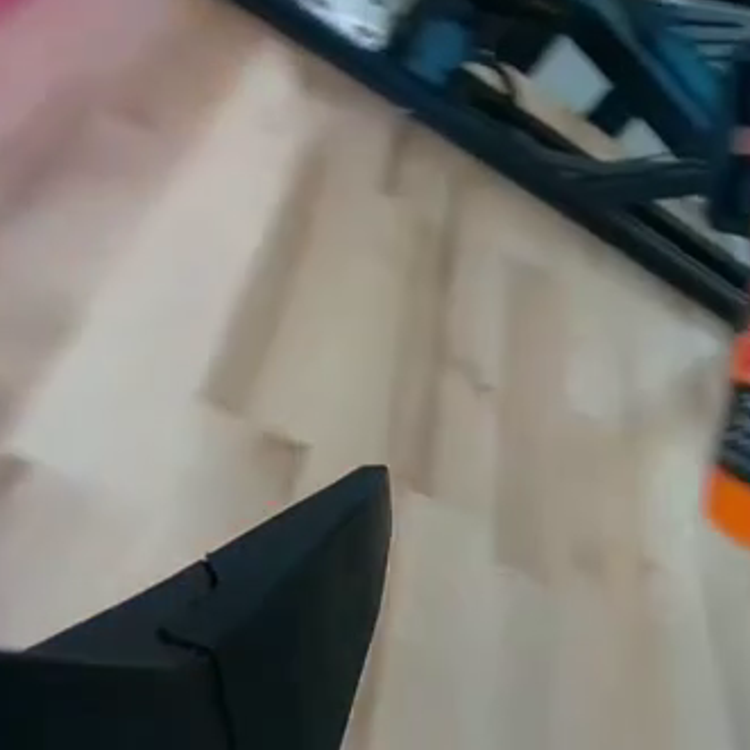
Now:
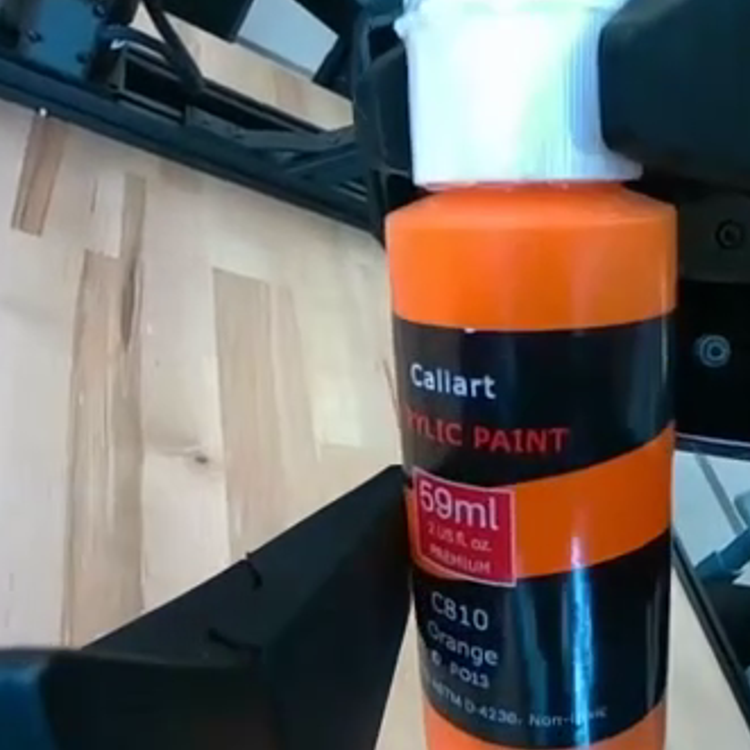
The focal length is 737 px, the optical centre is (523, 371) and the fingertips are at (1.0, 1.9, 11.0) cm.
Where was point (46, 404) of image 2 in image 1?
[387, 318]
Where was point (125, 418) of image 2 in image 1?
[434, 344]
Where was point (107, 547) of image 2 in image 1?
[412, 432]
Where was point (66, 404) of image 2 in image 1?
[400, 323]
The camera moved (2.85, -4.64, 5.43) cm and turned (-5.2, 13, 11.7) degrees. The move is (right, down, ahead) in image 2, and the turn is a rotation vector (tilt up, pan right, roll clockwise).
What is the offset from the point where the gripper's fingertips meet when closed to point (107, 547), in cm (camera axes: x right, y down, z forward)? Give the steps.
Same point in image 1: (412, 432)
Lens distortion: small
Without the rotation = (412, 432) rotated by (5.2, -13, -11.7) degrees = (243, 407)
Shift in y = 407 − 547 = -140 px
Pixels from centre = 407 − 371 = 36 px
Depth = (focal length × move down − pixels from centre × move ahead) / shift = (737 × (-4.64) − 36 × 5.43) / (-140) = (-3419.68 − 195.48) / (-140) = -3615.16 / (-140) = 25.8 cm
Right of the camera ≈ -14.7 cm
Down from the camera ≈ 6.2 cm
From the fingertips = (right, down, depth) − fingertips = (-14.7, 6.2, 25.8) − (1.0, 1.9, 11.0) = (-15.7, 4.3, 14.8) cm
Between the fingers? no
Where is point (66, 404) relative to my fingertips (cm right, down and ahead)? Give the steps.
Same point in image 1: (400, 323)
Lens distortion: small
Without the rotation = (400, 323) rotated by (5.2, -13, -11.7) degrees = (202, 296)
Shift in x = 202 − 66 = 136 px
Pixels from centre = 202 − 523 = -321 px
Depth = (focal length × move right − pixels from centre × move ahead) / shift = (737 × 2.85 − (-321) × 5.43) / 136 = (2100.45 − (-1743.03)) / 136 = 3843.48 / 136 = 28.3 cm
Right of the camera ≈ -17.8 cm
Down from the camera ≈ 1.3 cm
From the fingertips = (right, down, depth) − fingertips = (-17.8, 1.3, 28.3) − (1.0, 1.9, 11.0) = (-18.8, -0.6, 17.3) cm
Between the fingers? no
